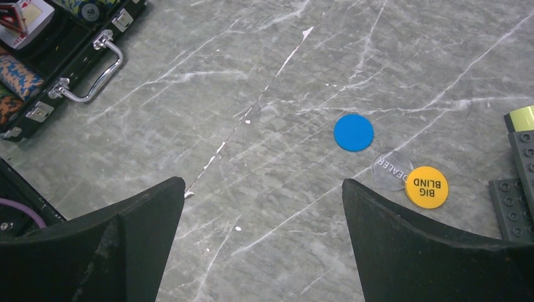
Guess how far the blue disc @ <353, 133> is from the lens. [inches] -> Looks like 14.0in.
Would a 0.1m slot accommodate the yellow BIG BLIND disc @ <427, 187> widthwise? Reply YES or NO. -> YES
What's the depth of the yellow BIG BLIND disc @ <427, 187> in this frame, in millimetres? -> That's 324mm.
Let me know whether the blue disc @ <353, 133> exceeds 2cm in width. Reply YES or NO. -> YES
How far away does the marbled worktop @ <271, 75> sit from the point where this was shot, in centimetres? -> It's 39.4cm away.
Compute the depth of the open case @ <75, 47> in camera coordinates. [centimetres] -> About 39.7cm.
